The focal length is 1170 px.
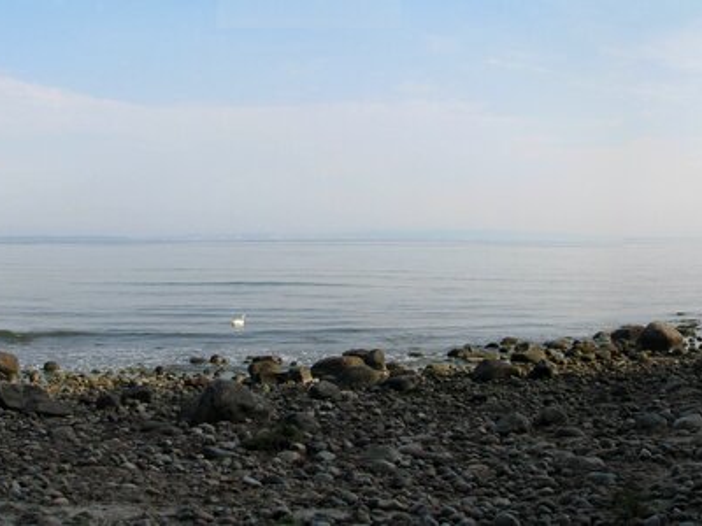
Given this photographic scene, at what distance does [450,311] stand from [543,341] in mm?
10569

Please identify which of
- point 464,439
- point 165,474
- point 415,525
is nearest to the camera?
point 415,525

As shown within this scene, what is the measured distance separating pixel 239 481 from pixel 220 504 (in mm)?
988

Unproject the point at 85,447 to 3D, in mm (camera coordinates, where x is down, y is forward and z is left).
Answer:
(2131, 13209, 3063)

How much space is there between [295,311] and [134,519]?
31.2m

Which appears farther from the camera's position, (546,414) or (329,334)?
(329,334)

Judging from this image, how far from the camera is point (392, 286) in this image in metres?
56.1

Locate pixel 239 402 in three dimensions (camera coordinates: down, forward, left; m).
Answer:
(1.77, 14.83, 1.43)

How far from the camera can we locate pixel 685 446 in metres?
12.9

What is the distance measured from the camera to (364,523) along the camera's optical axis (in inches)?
374

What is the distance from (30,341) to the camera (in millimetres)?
29966

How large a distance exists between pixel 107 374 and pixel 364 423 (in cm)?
861

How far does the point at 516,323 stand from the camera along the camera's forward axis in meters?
35.8

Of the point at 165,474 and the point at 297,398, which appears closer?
the point at 165,474

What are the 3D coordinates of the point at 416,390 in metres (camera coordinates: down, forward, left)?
(1.97, 18.62, -0.97)

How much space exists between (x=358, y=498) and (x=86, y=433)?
499cm

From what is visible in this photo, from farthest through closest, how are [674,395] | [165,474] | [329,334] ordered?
[329,334] → [674,395] → [165,474]

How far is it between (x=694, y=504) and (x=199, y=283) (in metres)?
49.7

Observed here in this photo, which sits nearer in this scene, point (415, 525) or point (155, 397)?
point (415, 525)

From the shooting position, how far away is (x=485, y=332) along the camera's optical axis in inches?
1283

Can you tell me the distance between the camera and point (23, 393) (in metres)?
15.9

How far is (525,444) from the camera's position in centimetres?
1347

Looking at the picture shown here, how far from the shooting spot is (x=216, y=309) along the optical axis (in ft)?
134
